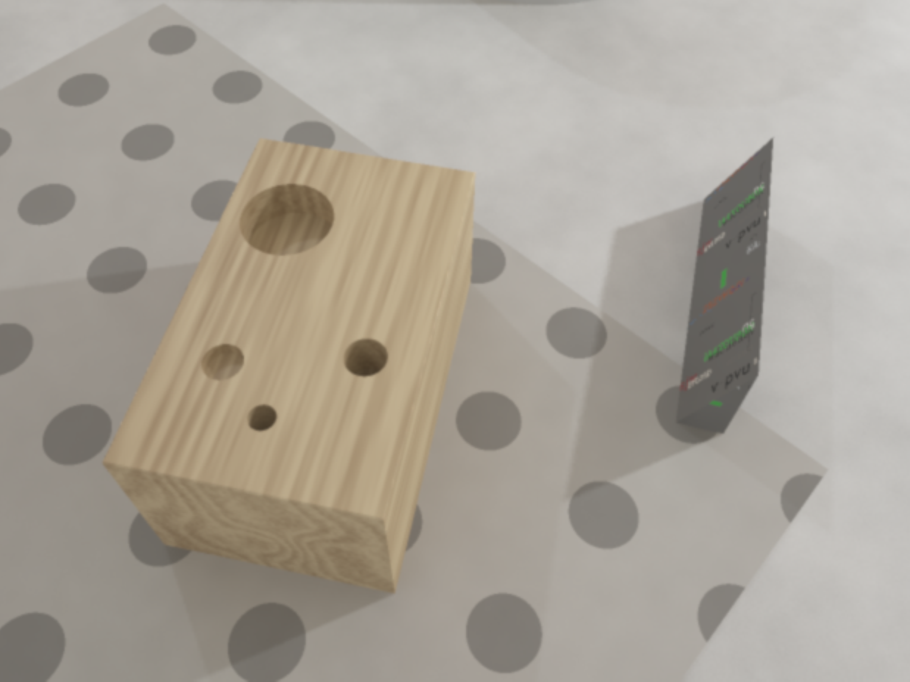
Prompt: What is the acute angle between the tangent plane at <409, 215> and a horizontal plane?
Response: 0°

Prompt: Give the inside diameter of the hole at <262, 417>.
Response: 0.9 cm

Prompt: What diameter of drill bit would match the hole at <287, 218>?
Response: 3.5 cm

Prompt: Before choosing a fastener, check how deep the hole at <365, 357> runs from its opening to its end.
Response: 1.9 cm

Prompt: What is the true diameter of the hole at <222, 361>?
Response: 1.4 cm

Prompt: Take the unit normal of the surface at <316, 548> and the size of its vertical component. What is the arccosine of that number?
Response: 90°

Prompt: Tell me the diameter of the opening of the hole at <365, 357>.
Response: 1.5 cm

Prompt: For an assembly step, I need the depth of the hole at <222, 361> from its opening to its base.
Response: 0.5 cm

